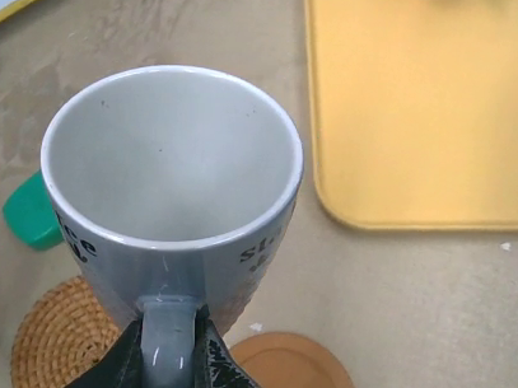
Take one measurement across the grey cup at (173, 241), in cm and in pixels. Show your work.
True size ~ 6.1 cm
Opposite edges: (87, 278), (296, 191)
Size in the image = sqrt((296 - 87)**2 + (278 - 191)**2) = 226 px
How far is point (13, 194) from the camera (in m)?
0.322
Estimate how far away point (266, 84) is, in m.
0.354
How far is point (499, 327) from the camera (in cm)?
29.3
